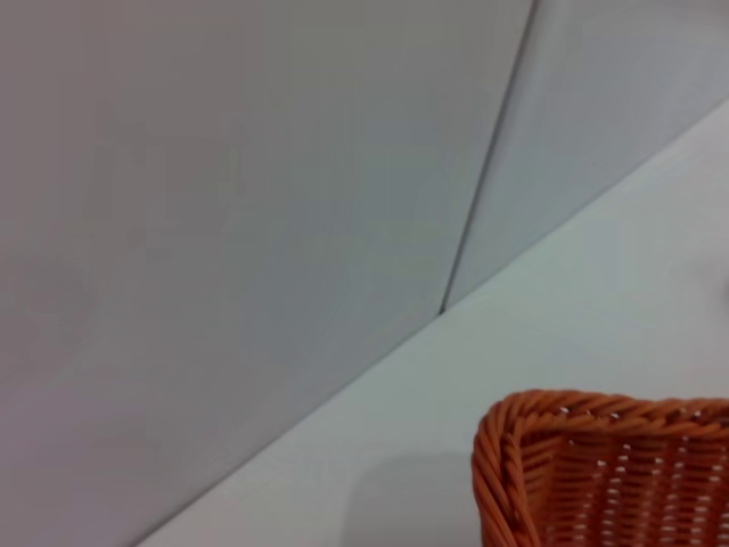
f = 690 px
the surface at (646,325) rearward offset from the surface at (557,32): 103 mm
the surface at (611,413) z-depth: 250 mm
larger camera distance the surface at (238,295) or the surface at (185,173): The surface at (238,295)
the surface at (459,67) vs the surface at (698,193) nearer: The surface at (459,67)
